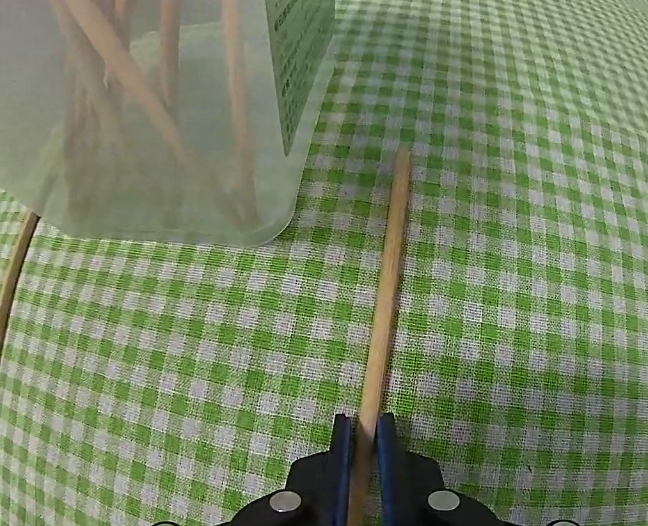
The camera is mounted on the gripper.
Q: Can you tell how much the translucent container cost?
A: No, I can't tell its price from this picture.
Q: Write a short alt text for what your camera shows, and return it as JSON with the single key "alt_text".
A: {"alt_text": "A robot gripper at a thin wooden stick on a green gingham cloth, beside a translucent container of similar sticks"}
Q: Is pixel 594,30 set back farther from the camera than the loose chopstick near 389,259? Answer yes or no.
A: Yes
Q: What's the straight distance from the loose chopstick near 389,259 over to the point near 592,259 in cm? Answer in a sentence.
A: The loose chopstick near 389,259 and the point near 592,259 are 9.0 cm apart.
Q: Tell me the distance from the camera to the point near 592,259. I need it in cm. Answer in a sentence.
A: The z-distance from the camera to the point near 592,259 is 14.3 cm.
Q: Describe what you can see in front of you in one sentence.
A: My gripper's dark fingers are around a thin wooden stick on a green and white checked cloth, next to a translucent plastic container with more sticks in it and another stick at the left edge.
